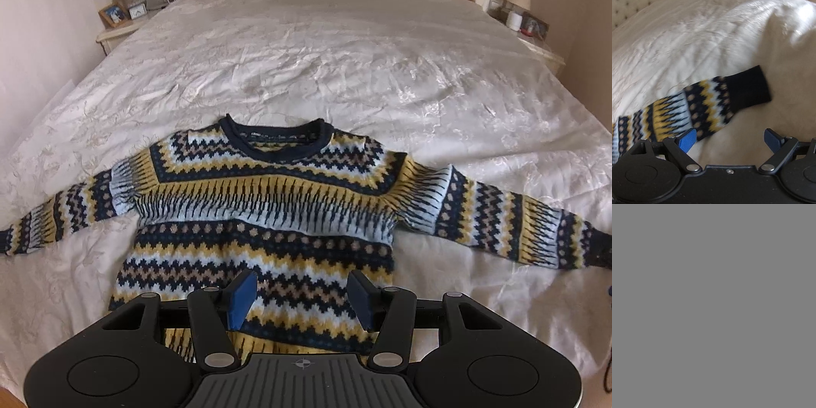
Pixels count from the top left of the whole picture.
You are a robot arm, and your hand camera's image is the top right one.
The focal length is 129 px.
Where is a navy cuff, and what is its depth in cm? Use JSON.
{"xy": [748, 90], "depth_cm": 20.5}
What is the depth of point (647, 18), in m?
0.687
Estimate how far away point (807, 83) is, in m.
0.136
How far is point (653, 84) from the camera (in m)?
0.317
